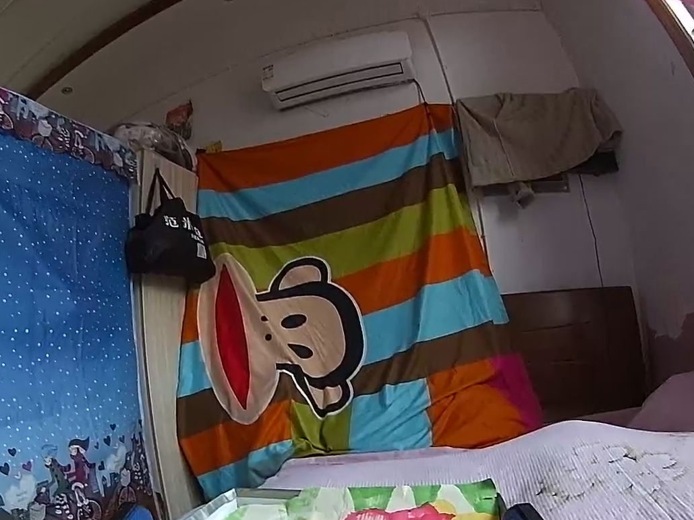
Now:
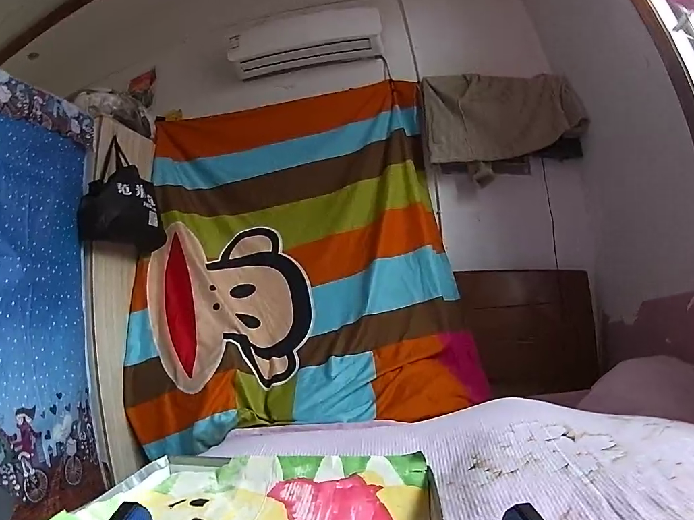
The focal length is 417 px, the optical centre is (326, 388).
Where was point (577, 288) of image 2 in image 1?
[622, 304]
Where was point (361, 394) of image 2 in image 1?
[416, 421]
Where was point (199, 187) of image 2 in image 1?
[244, 218]
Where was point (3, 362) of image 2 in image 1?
[55, 393]
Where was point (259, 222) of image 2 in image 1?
[307, 252]
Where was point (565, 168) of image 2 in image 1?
[602, 183]
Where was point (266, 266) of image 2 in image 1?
[315, 295]
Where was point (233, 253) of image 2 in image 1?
[283, 283]
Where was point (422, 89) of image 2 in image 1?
[457, 111]
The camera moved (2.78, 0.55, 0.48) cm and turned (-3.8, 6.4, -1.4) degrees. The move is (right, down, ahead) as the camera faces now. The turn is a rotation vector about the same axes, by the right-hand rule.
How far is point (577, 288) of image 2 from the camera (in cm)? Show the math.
Match in image 1: (622, 304)
Lens distortion: too large to triangulate
Depth ~ 150.8 cm
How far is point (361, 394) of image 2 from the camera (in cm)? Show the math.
Match in image 1: (416, 421)
Lens distortion: small
Without the rotation = (416, 421) rotated by (3.8, -6.4, 1.4) degrees = (368, 394)
Parallax in x = 368 - 361 = 7 px, too small to triangulate
Depth ~ 133.9 cm
